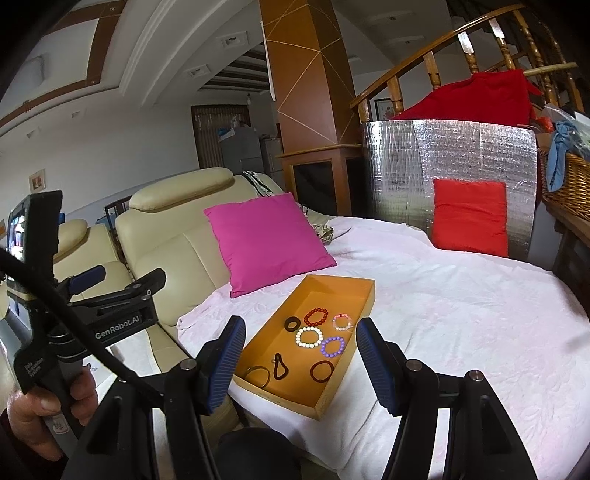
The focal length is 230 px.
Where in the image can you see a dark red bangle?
(322, 371)

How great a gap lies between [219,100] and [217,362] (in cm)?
541.3

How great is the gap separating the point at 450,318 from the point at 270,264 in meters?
0.563

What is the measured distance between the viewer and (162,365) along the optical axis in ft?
1.537

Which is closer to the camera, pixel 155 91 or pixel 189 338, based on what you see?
pixel 189 338

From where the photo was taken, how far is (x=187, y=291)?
711 mm

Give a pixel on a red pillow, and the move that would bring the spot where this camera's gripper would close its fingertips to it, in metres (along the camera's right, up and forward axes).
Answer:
[470, 218], offset (0.789, 0.229, 0.682)

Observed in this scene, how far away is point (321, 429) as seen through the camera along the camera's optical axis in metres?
0.313

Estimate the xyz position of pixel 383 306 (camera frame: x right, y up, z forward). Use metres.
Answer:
(0.222, -0.120, 0.555)

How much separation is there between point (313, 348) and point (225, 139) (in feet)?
15.721

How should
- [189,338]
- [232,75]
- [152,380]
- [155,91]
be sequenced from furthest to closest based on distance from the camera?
[232,75] > [155,91] > [189,338] > [152,380]

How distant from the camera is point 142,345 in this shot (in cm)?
53.8

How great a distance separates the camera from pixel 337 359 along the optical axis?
428 millimetres

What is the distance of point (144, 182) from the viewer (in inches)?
125.18

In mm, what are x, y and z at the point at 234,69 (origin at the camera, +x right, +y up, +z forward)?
(-1102, 3290, 2777)

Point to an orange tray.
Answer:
[363,295]

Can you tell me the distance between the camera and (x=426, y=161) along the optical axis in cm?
97.1

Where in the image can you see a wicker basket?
[568, 185]

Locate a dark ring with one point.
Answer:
(292, 324)

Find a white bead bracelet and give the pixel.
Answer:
[309, 337]

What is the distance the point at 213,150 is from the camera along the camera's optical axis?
13.408 ft

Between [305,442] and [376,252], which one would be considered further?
[376,252]

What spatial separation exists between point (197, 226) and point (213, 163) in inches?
160.08
